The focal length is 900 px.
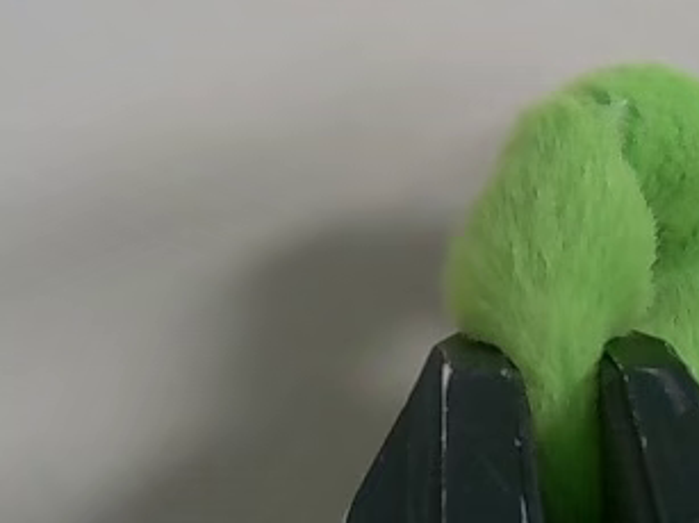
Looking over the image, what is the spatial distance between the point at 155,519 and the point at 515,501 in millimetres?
60

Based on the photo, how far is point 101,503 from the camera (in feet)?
0.372

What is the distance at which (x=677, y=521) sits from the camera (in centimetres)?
6.2

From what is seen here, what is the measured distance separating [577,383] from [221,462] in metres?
0.053

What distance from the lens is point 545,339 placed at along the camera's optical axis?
8.2 cm

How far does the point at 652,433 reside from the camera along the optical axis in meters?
0.070

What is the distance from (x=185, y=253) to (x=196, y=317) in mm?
11

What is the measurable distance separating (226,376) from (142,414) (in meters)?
0.012

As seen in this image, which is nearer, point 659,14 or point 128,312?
point 128,312

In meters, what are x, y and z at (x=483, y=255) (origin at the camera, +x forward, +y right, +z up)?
(0.090, 0.013, 0.001)

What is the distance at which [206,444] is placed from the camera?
117mm

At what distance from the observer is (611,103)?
0.098 meters

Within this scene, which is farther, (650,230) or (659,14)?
(659,14)

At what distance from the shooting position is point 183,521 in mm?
112

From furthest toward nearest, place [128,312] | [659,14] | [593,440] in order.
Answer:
1. [659,14]
2. [128,312]
3. [593,440]

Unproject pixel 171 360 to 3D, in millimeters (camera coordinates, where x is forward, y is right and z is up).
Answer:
(124, -23, -13)

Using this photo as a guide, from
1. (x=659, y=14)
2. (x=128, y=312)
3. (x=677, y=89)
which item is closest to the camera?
(x=677, y=89)

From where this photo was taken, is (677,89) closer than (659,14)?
Yes

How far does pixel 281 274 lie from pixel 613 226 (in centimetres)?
5.6

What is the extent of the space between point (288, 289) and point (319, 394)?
0.017 metres

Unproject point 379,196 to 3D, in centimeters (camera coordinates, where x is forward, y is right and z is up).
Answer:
(13.9, 0.5, 1.0)

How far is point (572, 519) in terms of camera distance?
0.074m

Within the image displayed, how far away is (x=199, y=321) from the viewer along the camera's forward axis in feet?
0.418
